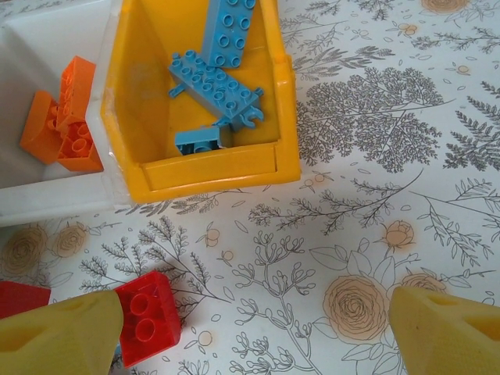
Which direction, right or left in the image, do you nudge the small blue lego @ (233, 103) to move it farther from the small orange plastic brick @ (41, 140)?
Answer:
right
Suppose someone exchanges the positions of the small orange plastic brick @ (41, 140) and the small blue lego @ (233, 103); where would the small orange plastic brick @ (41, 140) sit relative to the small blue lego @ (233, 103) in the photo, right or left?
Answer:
right
